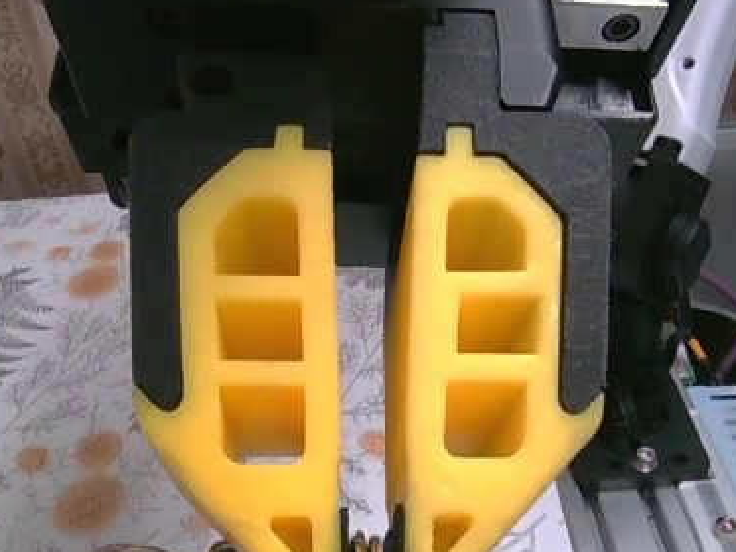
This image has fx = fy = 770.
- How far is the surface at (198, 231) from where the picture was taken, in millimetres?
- Its depth is about 99 millimetres.
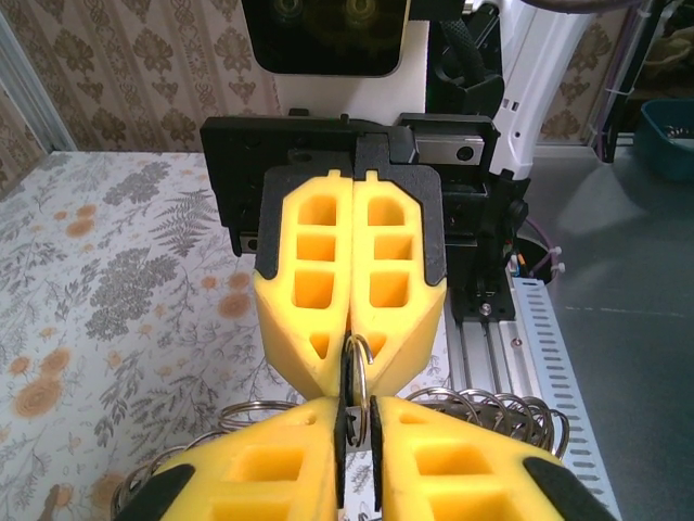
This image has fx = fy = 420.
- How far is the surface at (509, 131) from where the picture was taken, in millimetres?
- Its depth is about 410 millimetres.
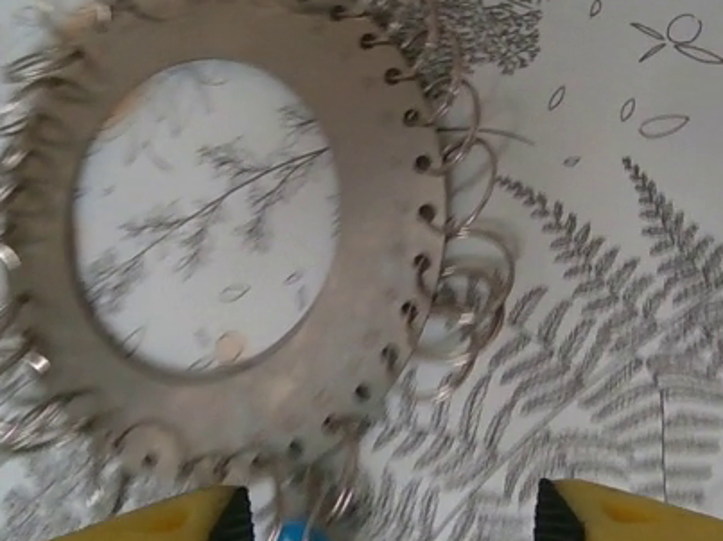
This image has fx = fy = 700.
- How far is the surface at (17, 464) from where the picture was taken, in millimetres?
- Its depth is about 212 millimetres.
